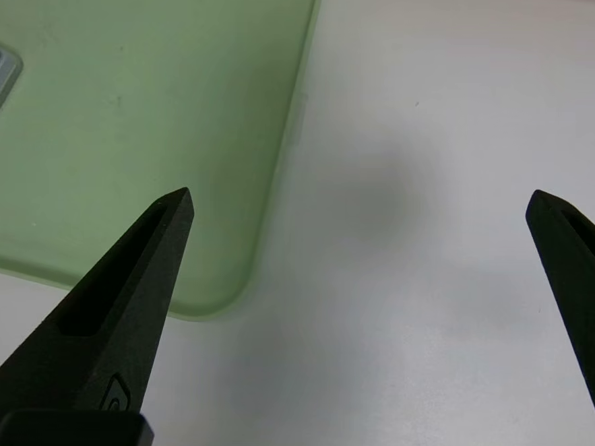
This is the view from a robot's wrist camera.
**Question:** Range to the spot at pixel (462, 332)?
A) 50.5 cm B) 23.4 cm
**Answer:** B)

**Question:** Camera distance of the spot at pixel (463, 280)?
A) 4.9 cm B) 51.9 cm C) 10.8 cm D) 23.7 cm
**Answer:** D)

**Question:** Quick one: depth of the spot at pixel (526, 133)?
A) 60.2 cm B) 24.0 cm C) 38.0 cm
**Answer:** B)

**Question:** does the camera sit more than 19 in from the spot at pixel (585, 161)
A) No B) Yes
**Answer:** A)

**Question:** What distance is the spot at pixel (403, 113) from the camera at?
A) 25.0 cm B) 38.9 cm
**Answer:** A)

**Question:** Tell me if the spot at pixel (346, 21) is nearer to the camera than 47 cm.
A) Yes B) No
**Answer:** A)

